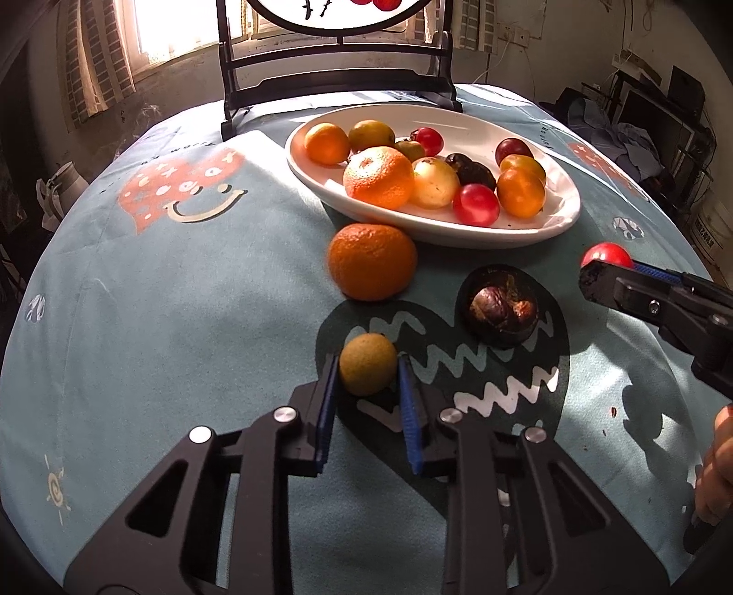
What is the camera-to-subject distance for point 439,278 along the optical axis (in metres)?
0.162

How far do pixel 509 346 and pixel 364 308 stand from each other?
80 millimetres

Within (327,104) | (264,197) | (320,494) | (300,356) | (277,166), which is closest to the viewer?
(320,494)

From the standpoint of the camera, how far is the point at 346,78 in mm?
348

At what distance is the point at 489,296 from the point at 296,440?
10.7cm

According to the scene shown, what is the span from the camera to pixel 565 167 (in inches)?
10.24

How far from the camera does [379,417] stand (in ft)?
0.380

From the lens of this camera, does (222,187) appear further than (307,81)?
No

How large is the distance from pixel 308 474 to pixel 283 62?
43.60 inches

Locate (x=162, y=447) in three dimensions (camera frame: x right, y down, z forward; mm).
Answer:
(-101, 78, 95)

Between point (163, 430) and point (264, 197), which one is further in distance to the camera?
point (264, 197)

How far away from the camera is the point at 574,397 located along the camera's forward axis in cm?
11.6

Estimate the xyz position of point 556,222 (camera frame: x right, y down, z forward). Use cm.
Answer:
(13.2, -4.7, 15.9)

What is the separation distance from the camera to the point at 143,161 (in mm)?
274

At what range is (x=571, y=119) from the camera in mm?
728

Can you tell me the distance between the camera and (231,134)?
1.014 feet

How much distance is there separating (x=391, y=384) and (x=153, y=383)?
128 millimetres

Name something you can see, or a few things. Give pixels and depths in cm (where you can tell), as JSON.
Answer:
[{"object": "white oval plate", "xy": [561, 215]}, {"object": "red tomato", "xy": [606, 254], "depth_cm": 8.9}, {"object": "dark wrinkled fruit", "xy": [503, 309], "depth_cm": 12.4}, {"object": "round painted screen", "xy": [341, 11]}, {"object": "small brown-green round fruit", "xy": [368, 370], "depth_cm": 11.0}, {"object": "blue-green printed cloth", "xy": [161, 321], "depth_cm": 13.6}]
